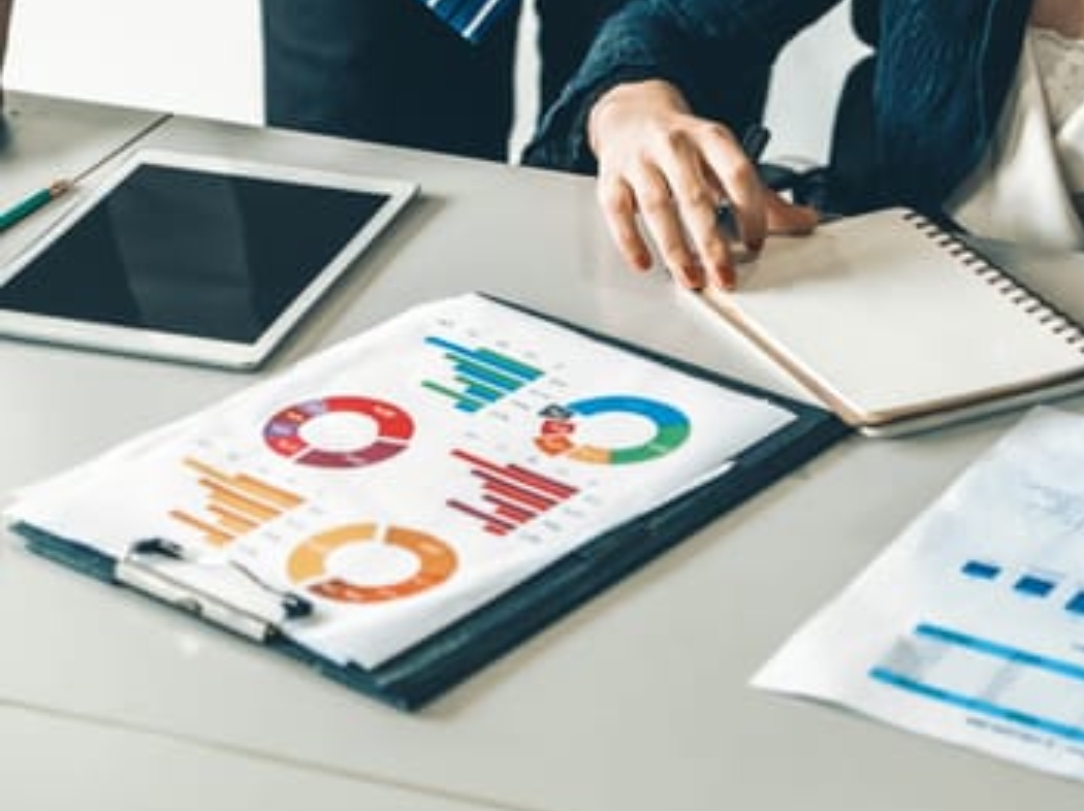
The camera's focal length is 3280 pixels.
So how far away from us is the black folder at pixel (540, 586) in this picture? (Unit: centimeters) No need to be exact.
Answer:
126
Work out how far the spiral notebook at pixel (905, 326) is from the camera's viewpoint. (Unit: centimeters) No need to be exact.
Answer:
143
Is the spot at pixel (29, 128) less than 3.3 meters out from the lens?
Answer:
Yes
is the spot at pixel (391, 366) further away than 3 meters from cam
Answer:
No
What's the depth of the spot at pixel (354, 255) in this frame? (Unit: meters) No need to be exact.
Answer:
1.50
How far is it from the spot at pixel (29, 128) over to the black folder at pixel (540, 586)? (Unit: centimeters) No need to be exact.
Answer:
50
